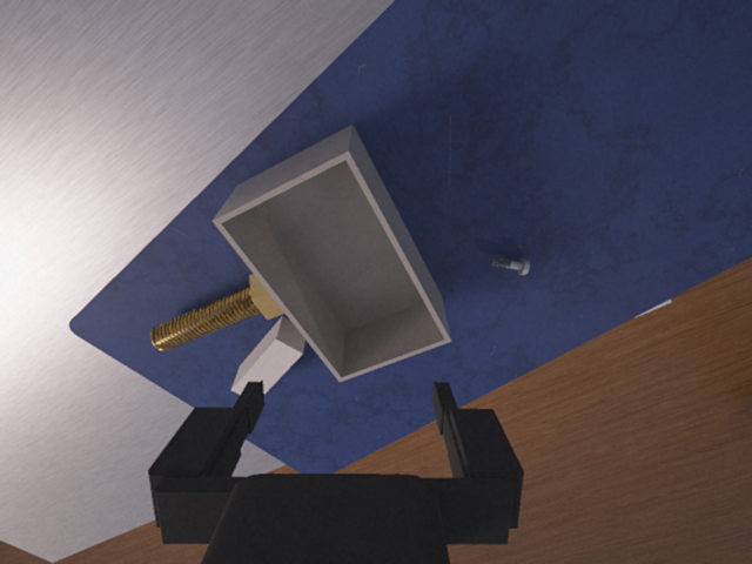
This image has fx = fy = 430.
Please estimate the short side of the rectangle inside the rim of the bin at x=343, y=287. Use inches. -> 2.9
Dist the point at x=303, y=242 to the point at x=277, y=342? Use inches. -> 2.9
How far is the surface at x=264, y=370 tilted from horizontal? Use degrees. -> 0
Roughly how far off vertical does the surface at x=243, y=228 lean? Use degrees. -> 0
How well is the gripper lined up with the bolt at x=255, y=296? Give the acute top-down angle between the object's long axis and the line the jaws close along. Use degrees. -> 26
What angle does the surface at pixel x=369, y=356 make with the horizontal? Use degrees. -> 90
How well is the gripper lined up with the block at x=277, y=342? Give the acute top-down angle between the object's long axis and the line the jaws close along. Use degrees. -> 52
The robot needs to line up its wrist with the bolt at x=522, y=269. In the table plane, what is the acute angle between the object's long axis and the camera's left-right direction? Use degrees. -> 12
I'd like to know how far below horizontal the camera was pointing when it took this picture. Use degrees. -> 56
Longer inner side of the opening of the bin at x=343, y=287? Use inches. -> 5.0
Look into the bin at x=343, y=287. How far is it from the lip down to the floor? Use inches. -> 1.8
